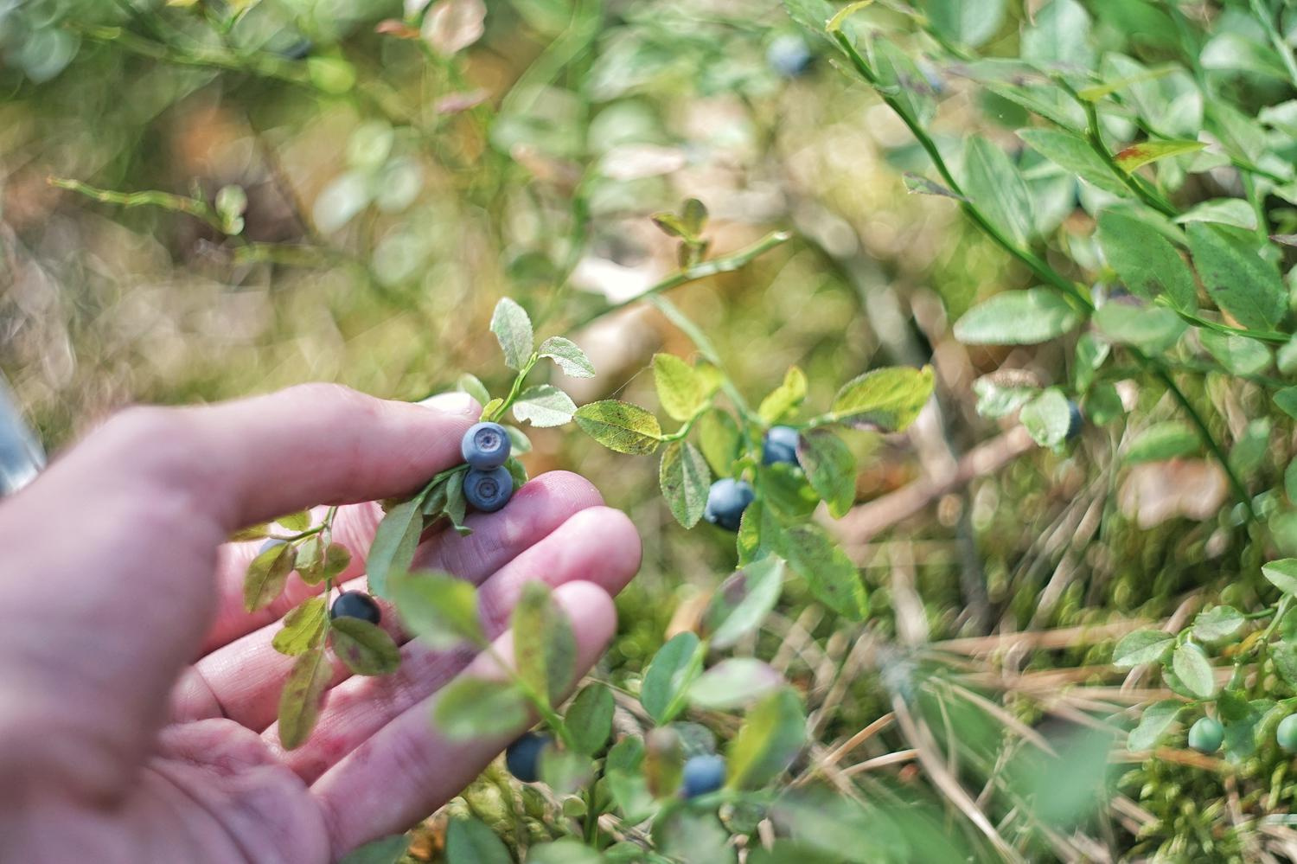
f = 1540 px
Going straight from the green leaf @ column 1017, row 319 to the yellow-green leaf @ column 303, row 697 covers 5.3 inches.
Lengthwise, the yellow-green leaf @ column 303, row 697 comes in at around 0.6 inches.
